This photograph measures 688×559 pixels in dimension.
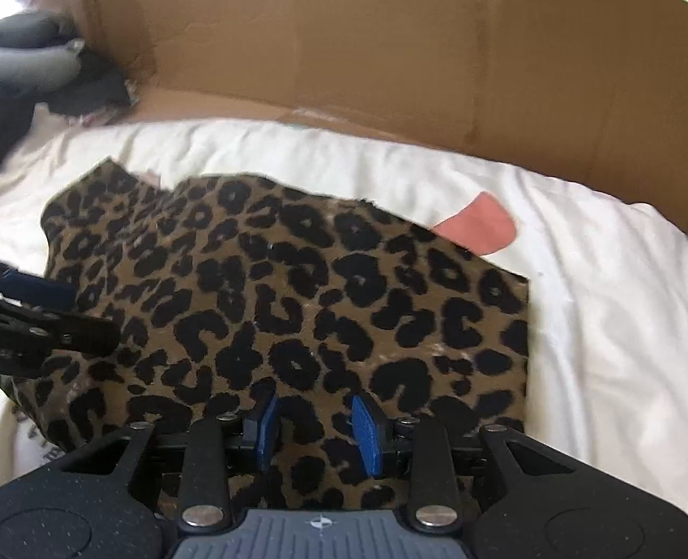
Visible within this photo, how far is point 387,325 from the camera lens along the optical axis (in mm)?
193

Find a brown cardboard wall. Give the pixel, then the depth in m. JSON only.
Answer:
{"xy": [434, 52], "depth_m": 0.312}

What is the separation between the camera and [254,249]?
0.687 feet

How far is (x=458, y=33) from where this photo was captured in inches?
11.24

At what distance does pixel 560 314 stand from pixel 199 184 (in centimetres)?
24.8

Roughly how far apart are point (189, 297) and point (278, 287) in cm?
4.8

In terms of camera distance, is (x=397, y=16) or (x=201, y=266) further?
(x=397, y=16)

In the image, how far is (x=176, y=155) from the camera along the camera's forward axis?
1.144ft

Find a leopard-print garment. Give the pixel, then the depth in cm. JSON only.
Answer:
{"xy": [301, 308], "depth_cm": 19.5}

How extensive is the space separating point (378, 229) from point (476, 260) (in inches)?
2.39

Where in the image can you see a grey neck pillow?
(7, 57)

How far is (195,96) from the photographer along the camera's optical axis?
1.658 feet

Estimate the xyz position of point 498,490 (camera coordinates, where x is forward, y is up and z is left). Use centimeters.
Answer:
(6.4, -3.9, -3.0)

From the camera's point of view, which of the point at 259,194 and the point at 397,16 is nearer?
the point at 259,194

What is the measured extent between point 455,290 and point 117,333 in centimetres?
18.3

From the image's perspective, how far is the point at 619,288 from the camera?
0.226m

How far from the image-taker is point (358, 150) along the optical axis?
1.132 ft

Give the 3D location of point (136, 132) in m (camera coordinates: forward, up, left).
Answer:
(0.393, 0.173, 0.235)

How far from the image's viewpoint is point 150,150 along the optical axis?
1.185 feet
